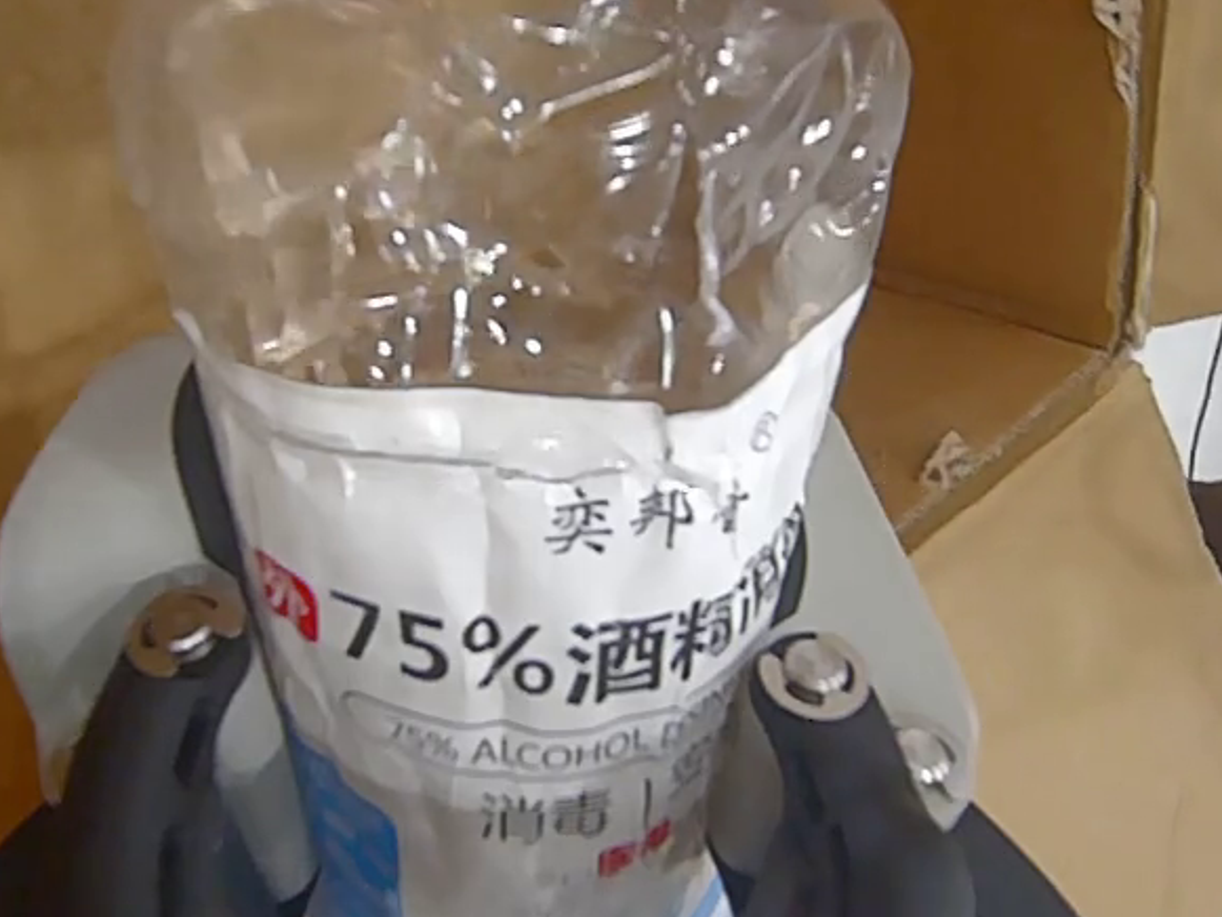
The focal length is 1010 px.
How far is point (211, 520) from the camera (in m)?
0.105
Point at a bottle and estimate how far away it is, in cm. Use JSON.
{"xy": [510, 144], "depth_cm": 6.6}
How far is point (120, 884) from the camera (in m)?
0.071
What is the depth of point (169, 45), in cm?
7.2
